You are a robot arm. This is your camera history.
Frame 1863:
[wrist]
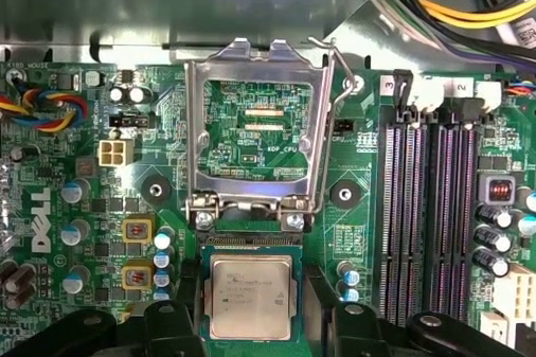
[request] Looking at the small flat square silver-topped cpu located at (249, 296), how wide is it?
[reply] From the image, the width of the small flat square silver-topped cpu located at (249, 296) is estimated at 32 millimeters.
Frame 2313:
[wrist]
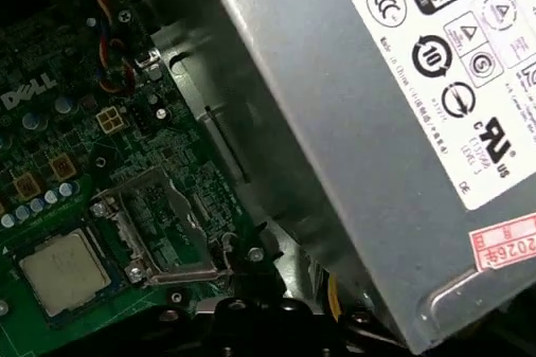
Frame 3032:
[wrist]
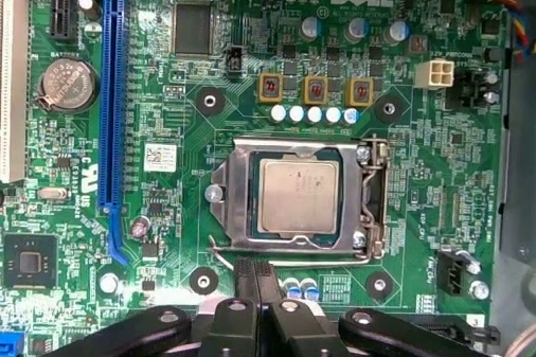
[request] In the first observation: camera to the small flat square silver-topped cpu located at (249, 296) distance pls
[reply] The small flat square silver-topped cpu located at (249, 296) has a depth from the camera of 155 millimeters.
